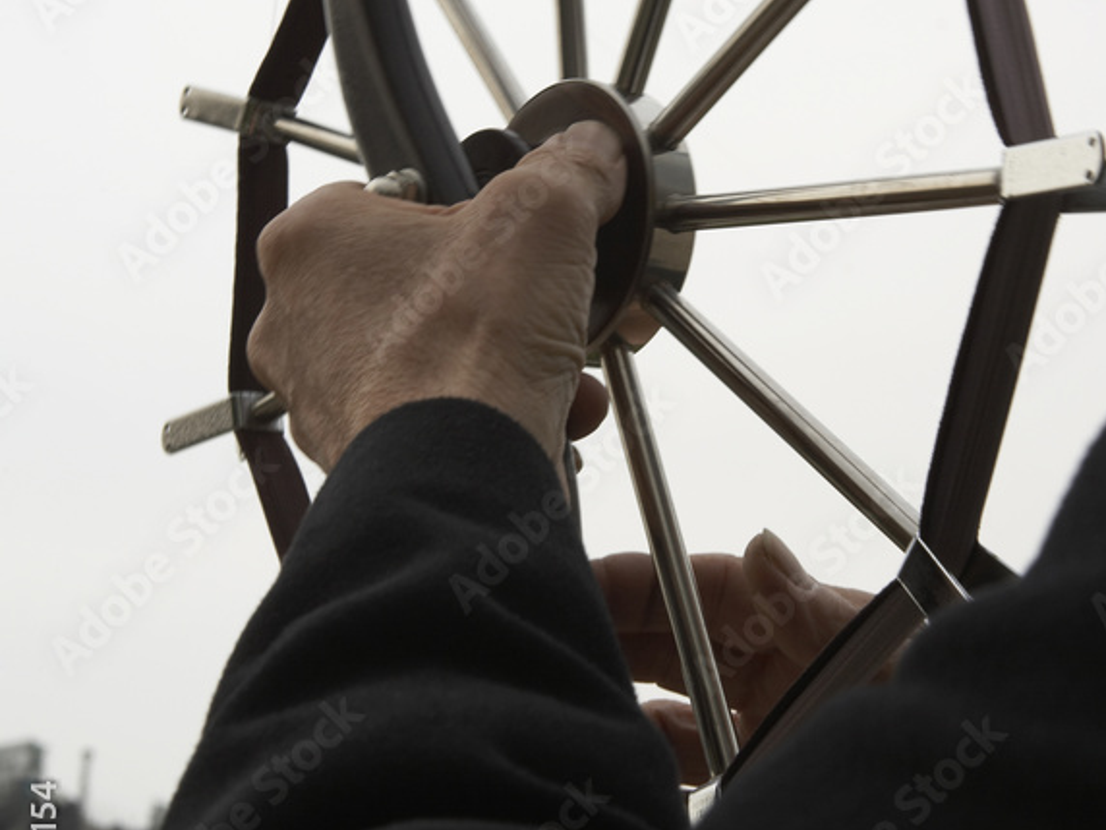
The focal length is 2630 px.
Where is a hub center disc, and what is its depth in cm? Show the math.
Location: (640, 202)
Endpoints: (590, 82), (652, 333)
Span in the image = √((652 - 590)² + (333 - 82)²) = 259 px
Physical span ≈ 6.8 cm
Depth = focal length · physical span / span in the image = 2630 · 6.8 / 259 = 69.1 cm
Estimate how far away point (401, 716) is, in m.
0.440
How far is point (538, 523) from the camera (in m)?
0.479
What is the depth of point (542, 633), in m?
0.463
